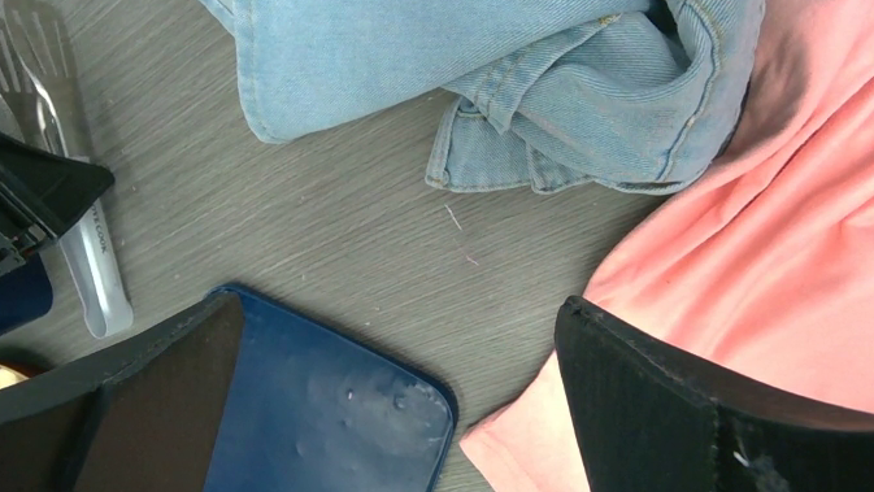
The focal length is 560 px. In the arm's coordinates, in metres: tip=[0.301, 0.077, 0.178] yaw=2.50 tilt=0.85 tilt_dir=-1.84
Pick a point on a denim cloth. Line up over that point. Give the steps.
Denim cloth: at (582, 21)
Where the gripper would land: (518, 244)
Error right in the picture ≈ 0.039 m
Error up in the picture ≈ 0.089 m
Picture right, in the arm's axes = (cos(yaw), sin(yaw)) = (cos(2.50), sin(2.50)) = (-0.801, 0.598)
Picture up, in the arm's axes = (-sin(yaw), cos(yaw)) = (-0.598, -0.801)
Move = error right × picture right + error up × picture up = 0.039 × (-0.801, 0.598) + 0.089 × (-0.598, -0.801) = (-0.084, -0.048) m
Target = tip + move = (0.301, 0.077) + (-0.084, -0.048) = (0.217, 0.029) m
Length of the move = √((-0.084)² + (-0.048)²) = 0.097 m
Already lined up (within 0.02 m)? 0.097 ≥ 0.02, so no
